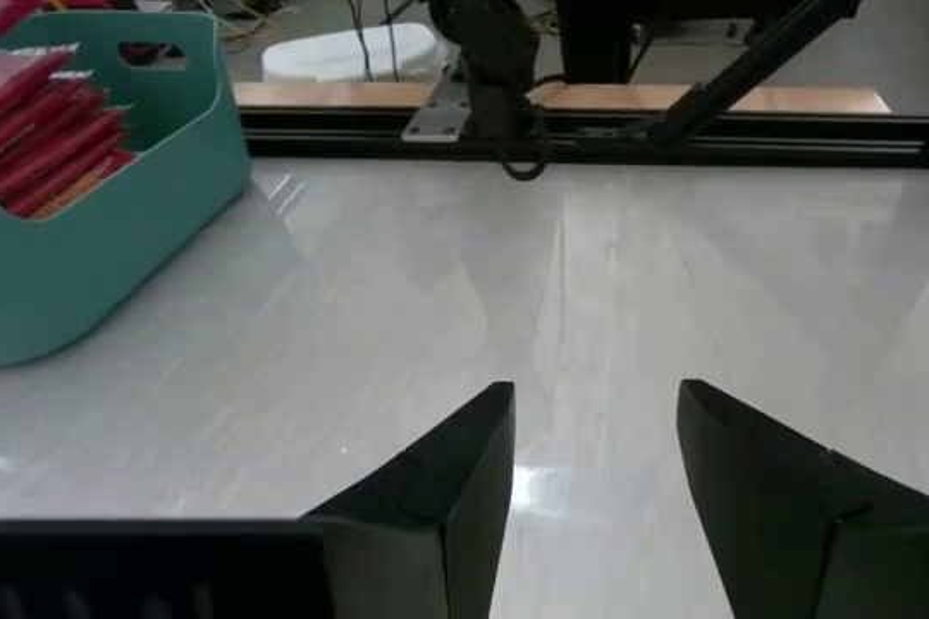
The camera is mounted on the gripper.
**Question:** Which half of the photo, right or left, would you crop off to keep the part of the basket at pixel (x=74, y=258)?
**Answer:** right

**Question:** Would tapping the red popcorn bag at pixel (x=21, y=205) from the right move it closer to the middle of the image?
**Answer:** no

